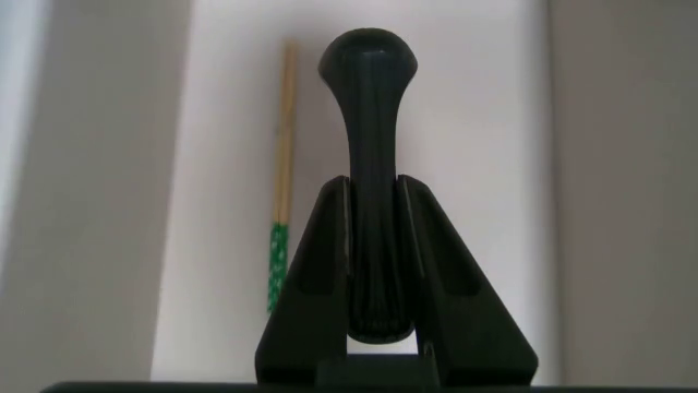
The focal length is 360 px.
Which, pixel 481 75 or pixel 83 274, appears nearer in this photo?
pixel 83 274

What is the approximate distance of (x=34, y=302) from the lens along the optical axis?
185 millimetres

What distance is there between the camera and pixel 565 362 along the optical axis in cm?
26.9

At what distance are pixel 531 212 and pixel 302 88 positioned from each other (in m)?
0.220

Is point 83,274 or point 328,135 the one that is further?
point 328,135

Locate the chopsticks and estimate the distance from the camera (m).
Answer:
(281, 186), 0.302 m

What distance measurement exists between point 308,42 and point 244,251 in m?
0.188

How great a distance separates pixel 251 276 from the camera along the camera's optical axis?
0.969 feet

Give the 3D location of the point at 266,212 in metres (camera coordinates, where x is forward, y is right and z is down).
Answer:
(0.303, -0.069, 0.015)

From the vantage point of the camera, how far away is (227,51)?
0.306m

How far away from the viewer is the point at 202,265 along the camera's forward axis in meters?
0.298

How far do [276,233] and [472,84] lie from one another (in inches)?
8.27

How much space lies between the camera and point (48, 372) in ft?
0.647

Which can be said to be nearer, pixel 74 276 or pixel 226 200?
pixel 74 276

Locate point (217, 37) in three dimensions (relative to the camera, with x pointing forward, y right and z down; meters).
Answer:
(0.305, -0.112, -0.135)

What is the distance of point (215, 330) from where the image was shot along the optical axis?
0.959 ft

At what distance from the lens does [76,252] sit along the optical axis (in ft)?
0.689

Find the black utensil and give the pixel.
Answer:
[369, 66]

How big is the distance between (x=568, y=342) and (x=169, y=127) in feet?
1.160
